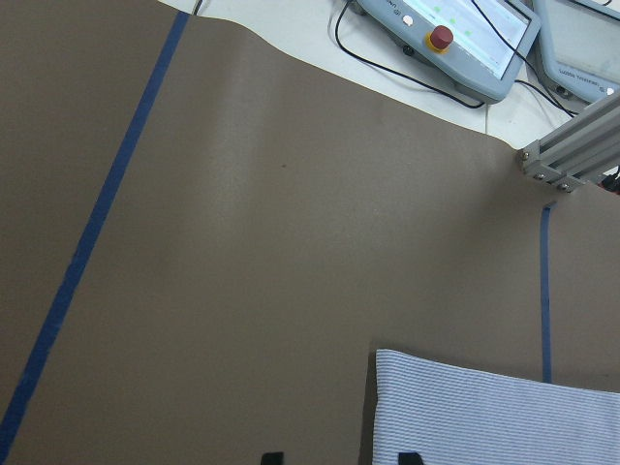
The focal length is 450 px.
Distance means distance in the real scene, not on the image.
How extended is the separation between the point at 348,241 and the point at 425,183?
10.7 centimetres

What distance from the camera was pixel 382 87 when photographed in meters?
0.595

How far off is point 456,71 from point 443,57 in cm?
2.6

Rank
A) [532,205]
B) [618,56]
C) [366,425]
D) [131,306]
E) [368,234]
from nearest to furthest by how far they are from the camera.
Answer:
[131,306], [366,425], [368,234], [532,205], [618,56]

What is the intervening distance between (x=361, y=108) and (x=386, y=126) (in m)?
0.029

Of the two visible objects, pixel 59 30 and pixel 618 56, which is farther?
pixel 618 56

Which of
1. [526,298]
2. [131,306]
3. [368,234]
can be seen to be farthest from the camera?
[526,298]

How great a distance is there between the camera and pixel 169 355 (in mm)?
303

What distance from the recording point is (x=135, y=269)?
313 mm

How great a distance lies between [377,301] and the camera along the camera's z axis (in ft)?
1.214

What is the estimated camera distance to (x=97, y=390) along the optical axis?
282 mm

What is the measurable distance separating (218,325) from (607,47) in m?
0.813

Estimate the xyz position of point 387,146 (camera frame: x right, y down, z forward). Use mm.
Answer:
(73, -84, 427)

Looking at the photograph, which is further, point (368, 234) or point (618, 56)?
point (618, 56)

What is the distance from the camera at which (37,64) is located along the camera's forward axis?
0.337 metres

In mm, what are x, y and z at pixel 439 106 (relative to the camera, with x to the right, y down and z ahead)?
(177, -178, 619)

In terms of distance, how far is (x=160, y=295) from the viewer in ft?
1.028

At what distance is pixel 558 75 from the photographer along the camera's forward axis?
68.4 centimetres

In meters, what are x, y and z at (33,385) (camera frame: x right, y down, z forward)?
(-0.167, 0.091, 0.271)

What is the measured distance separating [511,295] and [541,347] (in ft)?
0.173

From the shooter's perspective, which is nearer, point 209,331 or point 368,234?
point 209,331

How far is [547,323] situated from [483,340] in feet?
0.256

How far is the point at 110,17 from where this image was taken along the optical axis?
0.371m
